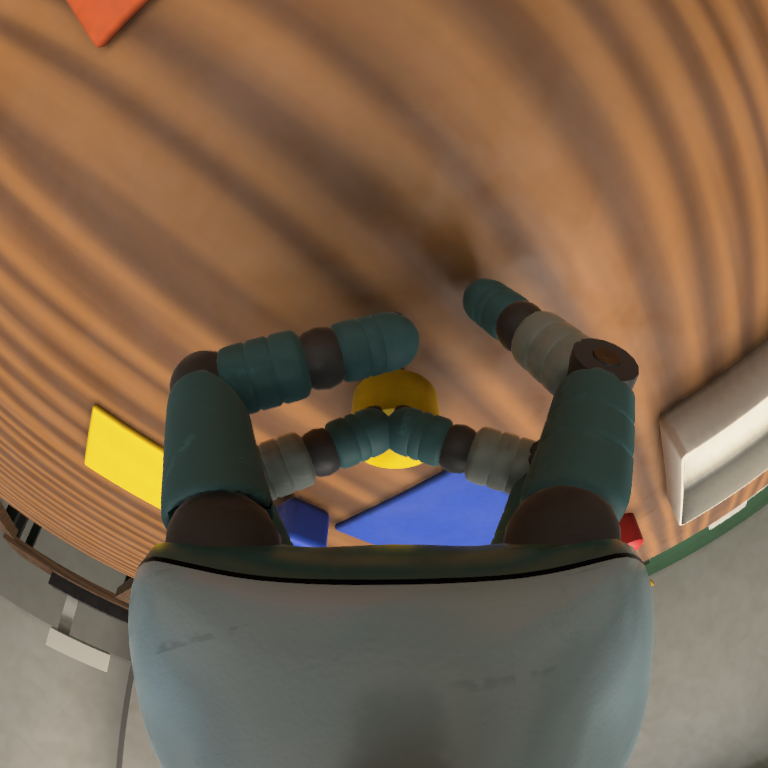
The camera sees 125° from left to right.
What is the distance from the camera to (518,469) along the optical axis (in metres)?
0.096

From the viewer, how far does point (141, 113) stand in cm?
7.6

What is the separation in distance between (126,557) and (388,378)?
0.548m

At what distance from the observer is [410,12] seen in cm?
6.2

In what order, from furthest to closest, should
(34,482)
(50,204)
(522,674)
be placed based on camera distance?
(34,482), (50,204), (522,674)

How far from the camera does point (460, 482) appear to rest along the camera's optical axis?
0.660 feet

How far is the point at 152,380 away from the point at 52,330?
0.243 feet

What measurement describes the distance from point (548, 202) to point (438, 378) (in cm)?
8.8

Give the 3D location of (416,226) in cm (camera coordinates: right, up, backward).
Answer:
(1.1, 5.4, -11.1)

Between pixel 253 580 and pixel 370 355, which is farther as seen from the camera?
pixel 370 355

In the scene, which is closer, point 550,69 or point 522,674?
point 522,674

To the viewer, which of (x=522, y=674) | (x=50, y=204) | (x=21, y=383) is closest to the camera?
(x=522, y=674)

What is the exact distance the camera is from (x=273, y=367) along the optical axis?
7.7 cm

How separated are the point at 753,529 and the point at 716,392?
20.299 feet

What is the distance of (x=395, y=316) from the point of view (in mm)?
89

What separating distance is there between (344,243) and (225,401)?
7.5cm

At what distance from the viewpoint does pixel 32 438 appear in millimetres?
205

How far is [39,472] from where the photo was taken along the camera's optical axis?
248 millimetres

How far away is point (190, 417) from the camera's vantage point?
58 millimetres

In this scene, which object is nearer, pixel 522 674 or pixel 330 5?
pixel 522 674

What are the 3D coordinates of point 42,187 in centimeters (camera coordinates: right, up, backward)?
(-15.0, 8.6, -8.4)

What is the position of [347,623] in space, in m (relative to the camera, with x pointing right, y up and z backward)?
(-0.003, -0.023, -0.028)

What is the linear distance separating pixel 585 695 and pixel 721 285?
0.633ft
